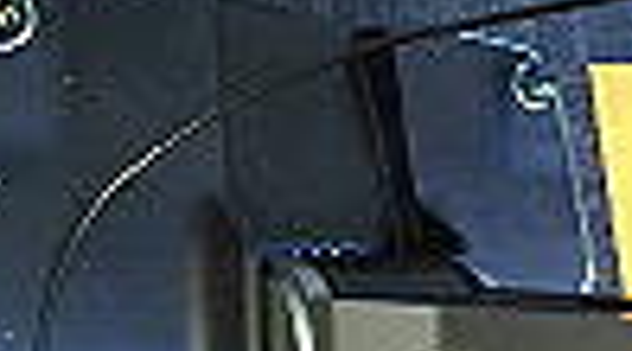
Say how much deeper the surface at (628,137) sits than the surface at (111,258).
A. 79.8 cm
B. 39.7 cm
A. 79.8 cm
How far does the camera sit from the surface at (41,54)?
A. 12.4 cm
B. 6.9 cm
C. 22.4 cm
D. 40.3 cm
D. 40.3 cm
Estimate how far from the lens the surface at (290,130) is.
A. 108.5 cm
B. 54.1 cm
B. 54.1 cm
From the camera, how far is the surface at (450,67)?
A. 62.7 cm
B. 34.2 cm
A. 62.7 cm
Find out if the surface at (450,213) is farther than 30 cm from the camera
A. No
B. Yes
B. Yes
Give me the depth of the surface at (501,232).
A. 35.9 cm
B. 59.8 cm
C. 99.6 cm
B. 59.8 cm
